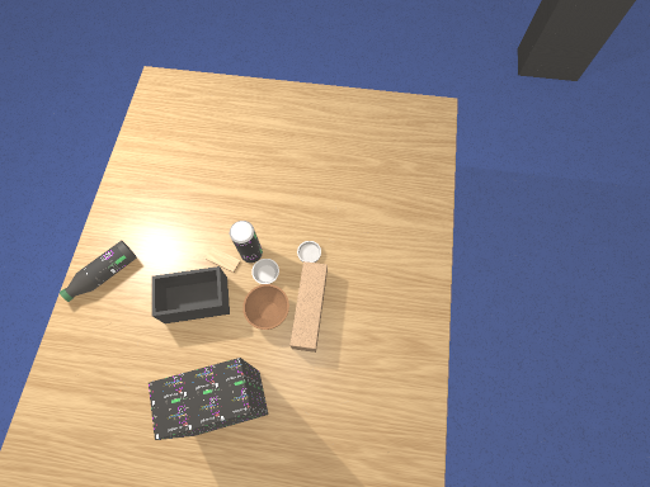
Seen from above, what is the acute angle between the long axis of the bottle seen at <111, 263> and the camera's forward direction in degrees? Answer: 49°
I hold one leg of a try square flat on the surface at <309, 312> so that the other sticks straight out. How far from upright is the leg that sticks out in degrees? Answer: 0°
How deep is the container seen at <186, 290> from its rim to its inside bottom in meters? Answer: 0.072 m
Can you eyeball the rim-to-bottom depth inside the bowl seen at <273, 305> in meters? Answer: 0.041 m
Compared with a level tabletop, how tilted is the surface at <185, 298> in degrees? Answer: 0°
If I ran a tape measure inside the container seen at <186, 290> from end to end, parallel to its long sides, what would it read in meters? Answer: 0.133 m
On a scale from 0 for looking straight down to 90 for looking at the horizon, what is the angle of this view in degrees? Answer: 22°
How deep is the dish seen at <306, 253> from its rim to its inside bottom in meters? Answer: 0.010 m
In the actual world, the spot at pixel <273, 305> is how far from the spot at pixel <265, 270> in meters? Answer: 0.085 m
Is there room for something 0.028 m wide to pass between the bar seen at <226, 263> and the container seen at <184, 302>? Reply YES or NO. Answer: NO
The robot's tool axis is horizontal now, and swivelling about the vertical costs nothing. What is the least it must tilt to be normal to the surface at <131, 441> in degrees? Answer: 90°
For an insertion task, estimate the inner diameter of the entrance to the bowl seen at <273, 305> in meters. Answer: 0.092 m
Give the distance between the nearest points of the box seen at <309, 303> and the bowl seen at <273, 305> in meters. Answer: 0.015 m
